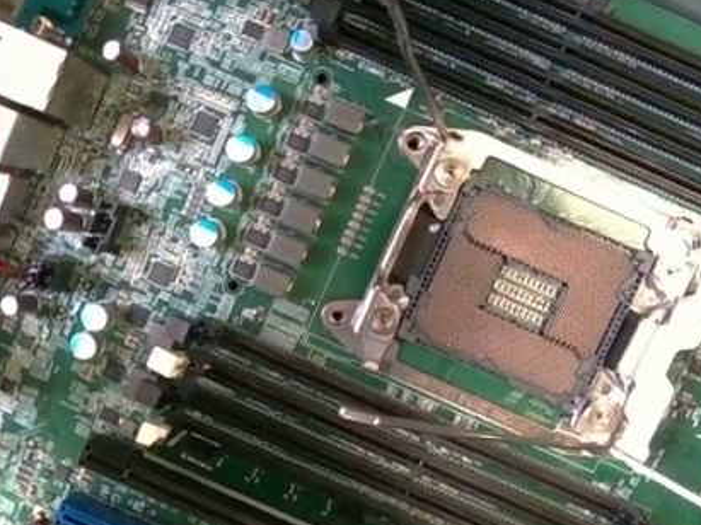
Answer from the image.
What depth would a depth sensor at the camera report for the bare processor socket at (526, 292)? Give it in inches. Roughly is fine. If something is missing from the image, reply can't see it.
8 inches
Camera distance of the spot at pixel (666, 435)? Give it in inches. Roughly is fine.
8 inches
